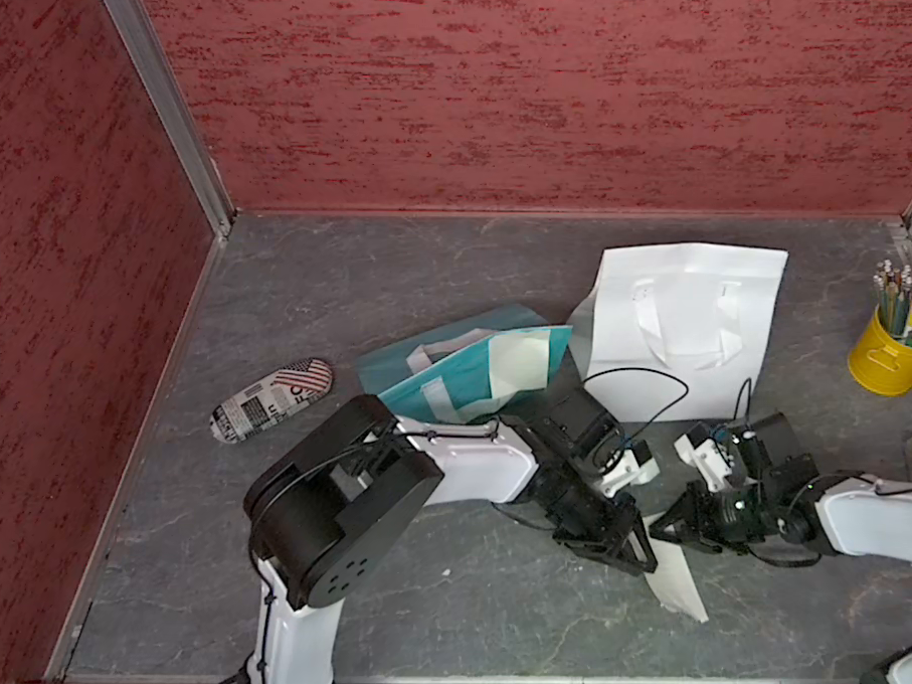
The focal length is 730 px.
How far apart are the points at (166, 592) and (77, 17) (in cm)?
69.7
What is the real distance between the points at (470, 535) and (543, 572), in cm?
10.0
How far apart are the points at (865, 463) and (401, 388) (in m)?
0.621
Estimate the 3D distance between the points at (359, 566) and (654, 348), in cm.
49.2
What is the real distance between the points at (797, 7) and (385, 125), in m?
0.612
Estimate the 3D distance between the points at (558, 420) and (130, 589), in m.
0.543
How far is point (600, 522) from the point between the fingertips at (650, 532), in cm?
12.5
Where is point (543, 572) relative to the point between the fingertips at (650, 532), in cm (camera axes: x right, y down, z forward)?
-13.1, 4.0, -2.3
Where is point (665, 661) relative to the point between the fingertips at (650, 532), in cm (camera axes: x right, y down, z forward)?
0.4, 11.4, -8.4
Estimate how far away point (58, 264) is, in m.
0.850
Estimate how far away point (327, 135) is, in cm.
113.8
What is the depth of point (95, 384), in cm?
92.0
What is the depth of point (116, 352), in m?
0.966
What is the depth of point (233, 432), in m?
0.951
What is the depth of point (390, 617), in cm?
83.2
